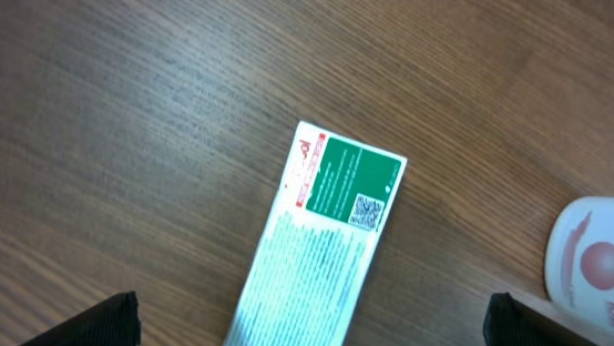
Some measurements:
Between point (410, 328) and point (369, 250), what's closest to the camera?
=> Point (369, 250)
How far off is point (161, 135) from whoever took this picture?
=> Approx. 18.3 centimetres
What's the camera depth reading for point (1, 37)?
=> Approx. 18.0 centimetres
In the actual world, point (476, 261) is how far from point (161, 135)?
=> Approx. 17.7 centimetres
